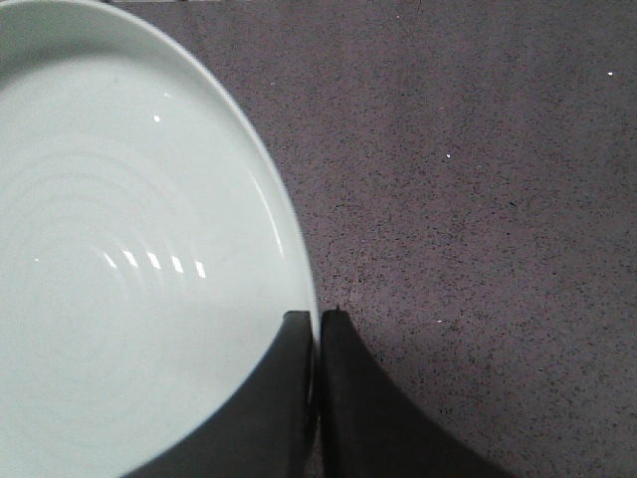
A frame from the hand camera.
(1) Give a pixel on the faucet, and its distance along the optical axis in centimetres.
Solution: Faucet not found
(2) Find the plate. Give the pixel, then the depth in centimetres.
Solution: 119,248, 16.3cm
